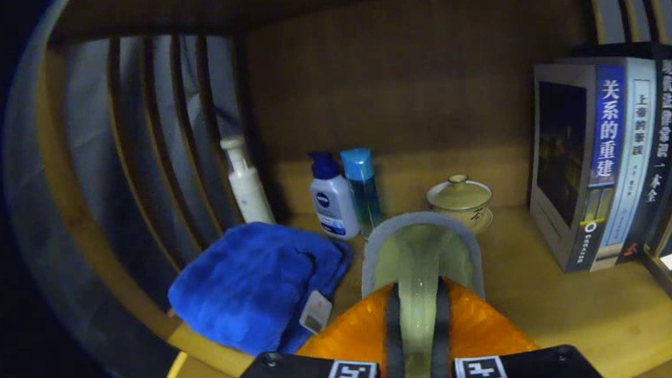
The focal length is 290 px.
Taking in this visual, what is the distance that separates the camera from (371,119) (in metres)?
0.420

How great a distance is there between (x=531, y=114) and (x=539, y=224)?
18.7 centimetres

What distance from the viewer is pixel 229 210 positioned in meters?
0.428

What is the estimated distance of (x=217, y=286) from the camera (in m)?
0.286

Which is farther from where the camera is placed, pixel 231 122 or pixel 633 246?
pixel 231 122

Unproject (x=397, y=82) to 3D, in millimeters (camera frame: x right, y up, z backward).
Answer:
(82, 175, -380)

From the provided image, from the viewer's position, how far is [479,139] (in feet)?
1.232

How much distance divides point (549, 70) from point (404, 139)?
239 millimetres

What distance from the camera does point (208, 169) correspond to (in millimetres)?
389

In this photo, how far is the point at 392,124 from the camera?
41.2cm

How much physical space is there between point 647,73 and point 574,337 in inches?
11.35

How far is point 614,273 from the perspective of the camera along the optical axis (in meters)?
0.195

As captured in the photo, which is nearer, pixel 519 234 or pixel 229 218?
pixel 519 234

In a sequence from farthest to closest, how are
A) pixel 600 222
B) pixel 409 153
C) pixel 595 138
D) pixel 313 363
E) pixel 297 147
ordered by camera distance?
pixel 297 147, pixel 409 153, pixel 600 222, pixel 595 138, pixel 313 363

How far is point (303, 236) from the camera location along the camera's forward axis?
0.312m

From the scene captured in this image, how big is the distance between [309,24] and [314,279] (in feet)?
1.325

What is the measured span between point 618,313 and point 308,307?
31.2 centimetres

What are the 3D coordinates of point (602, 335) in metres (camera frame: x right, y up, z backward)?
(0.223, -0.169, -0.141)

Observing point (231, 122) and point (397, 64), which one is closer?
point (397, 64)

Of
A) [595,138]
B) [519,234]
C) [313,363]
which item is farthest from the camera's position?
[519,234]

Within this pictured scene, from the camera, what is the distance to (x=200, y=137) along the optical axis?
37.4 centimetres

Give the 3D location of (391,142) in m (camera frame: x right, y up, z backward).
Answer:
(0.083, 0.081, -0.426)

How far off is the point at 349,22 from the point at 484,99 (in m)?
0.243
